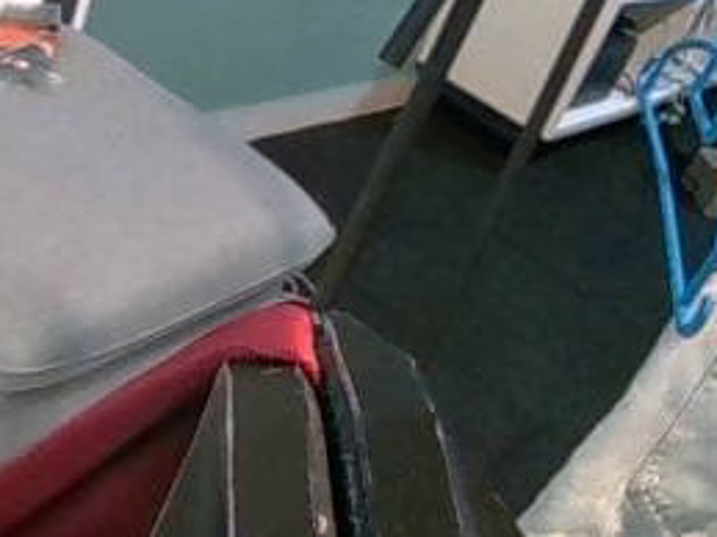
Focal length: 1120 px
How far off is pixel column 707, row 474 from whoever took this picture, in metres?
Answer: ~0.592 metres
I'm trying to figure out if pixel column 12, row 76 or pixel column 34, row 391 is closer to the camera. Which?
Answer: pixel column 34, row 391
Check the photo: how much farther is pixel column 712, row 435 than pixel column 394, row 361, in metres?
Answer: ~0.483 metres
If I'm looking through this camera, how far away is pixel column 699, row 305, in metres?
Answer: ~0.553 metres
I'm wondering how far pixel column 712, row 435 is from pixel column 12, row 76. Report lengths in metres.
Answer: ~0.952 metres
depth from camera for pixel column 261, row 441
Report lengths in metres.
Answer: ~0.085 metres
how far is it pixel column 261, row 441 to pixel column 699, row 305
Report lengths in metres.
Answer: ~0.497 metres
